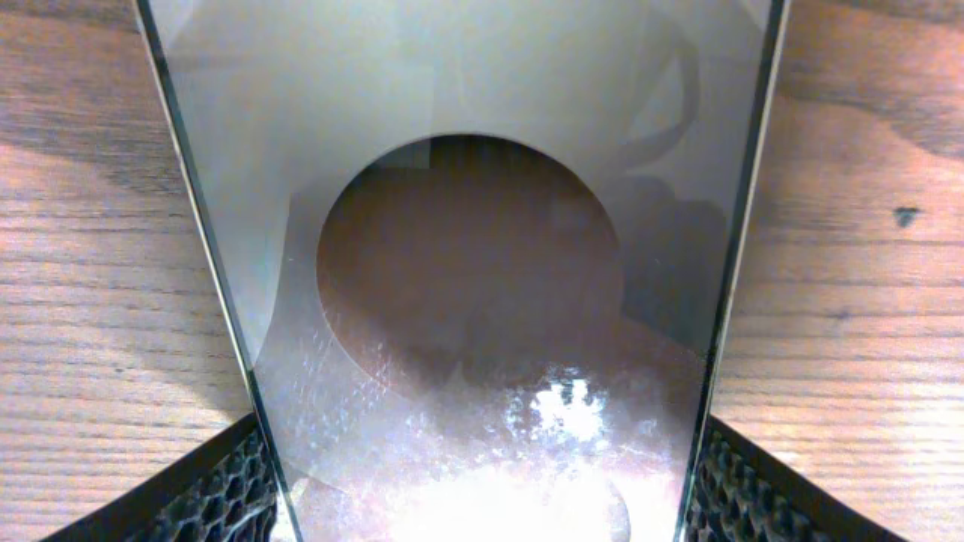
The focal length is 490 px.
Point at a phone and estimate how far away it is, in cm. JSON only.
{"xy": [470, 160], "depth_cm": 7.2}
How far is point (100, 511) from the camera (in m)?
0.060
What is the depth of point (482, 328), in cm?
8.2
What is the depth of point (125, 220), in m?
0.075
